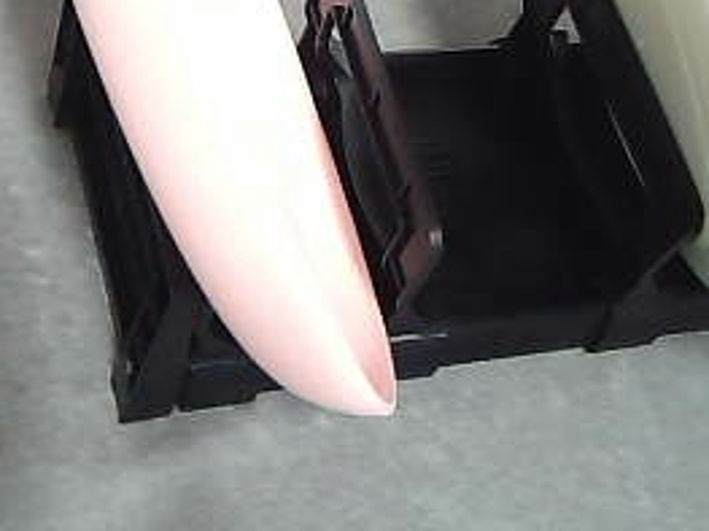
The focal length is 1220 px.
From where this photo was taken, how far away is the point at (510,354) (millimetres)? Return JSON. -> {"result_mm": 412}
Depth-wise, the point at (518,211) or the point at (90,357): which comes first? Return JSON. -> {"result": "point at (90,357)"}
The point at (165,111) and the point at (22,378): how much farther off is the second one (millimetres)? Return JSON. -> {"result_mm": 114}
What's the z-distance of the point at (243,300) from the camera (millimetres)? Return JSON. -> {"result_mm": 254}
